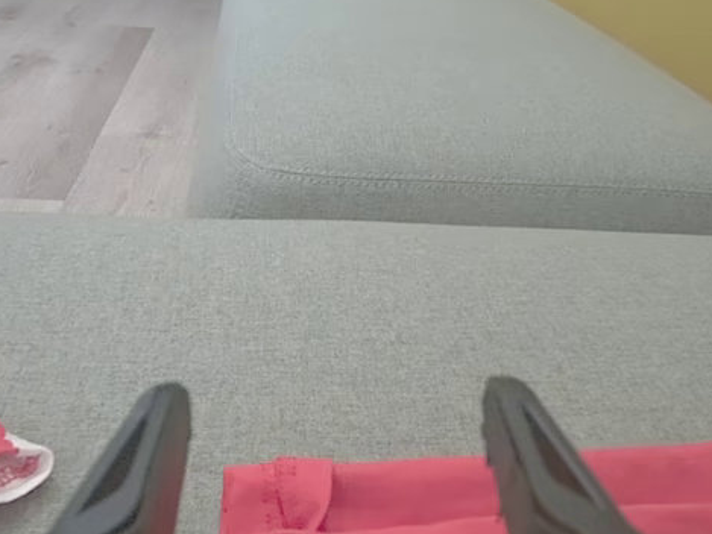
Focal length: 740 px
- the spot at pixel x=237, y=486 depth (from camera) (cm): 22.5
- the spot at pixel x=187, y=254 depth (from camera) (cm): 39.6
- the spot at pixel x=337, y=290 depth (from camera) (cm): 36.2
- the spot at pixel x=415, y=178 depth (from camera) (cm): 61.6
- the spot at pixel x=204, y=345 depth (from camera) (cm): 31.2
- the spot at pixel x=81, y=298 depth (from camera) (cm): 34.2
